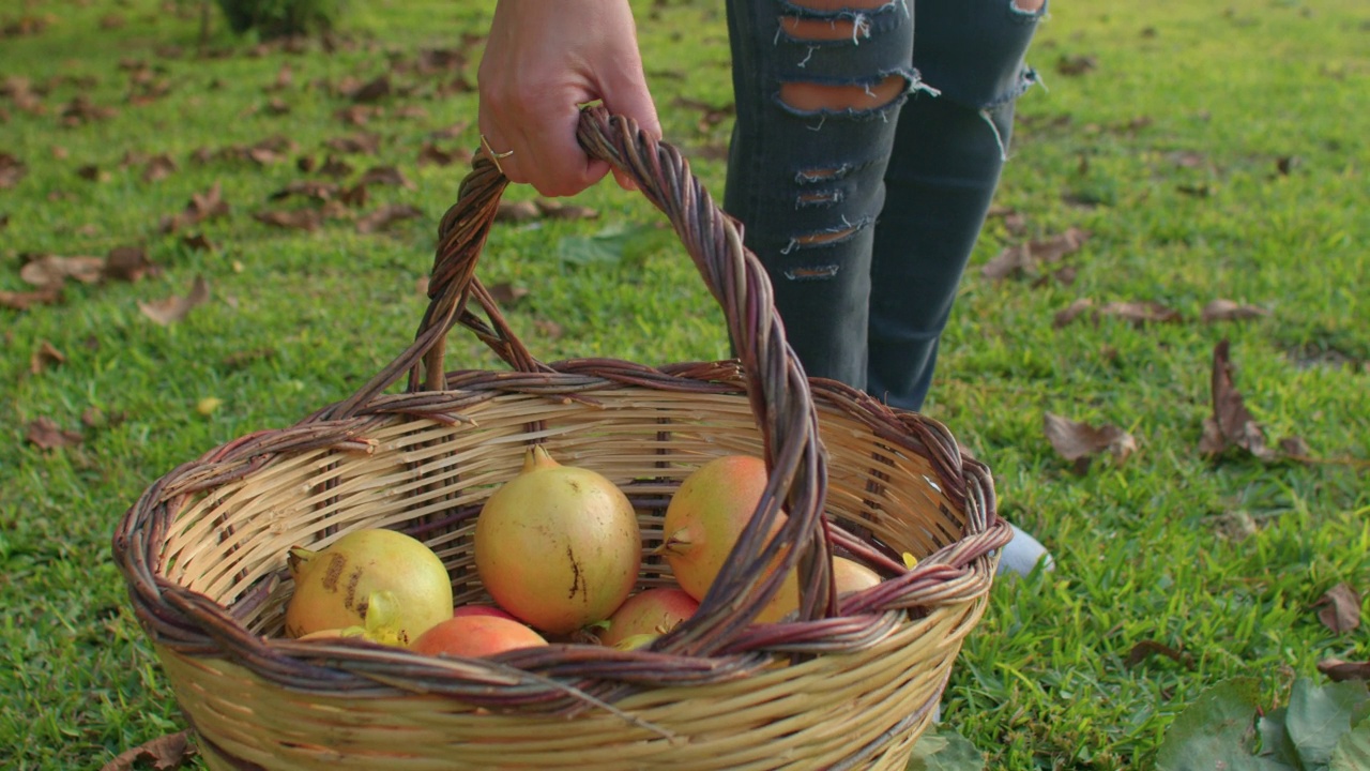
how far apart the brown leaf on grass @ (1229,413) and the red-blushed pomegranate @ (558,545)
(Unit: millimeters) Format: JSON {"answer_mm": 678}
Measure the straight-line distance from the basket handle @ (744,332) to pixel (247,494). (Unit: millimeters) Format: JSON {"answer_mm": 339}
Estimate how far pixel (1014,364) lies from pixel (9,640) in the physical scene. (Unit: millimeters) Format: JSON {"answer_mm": 880}
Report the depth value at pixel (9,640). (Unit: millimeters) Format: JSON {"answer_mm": 1099}
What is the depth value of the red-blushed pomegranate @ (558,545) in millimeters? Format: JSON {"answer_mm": 920}
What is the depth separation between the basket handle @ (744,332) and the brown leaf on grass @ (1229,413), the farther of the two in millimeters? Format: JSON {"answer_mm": 569}
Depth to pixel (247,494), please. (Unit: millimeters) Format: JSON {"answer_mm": 946}
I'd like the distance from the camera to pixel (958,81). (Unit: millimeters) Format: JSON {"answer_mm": 1142}
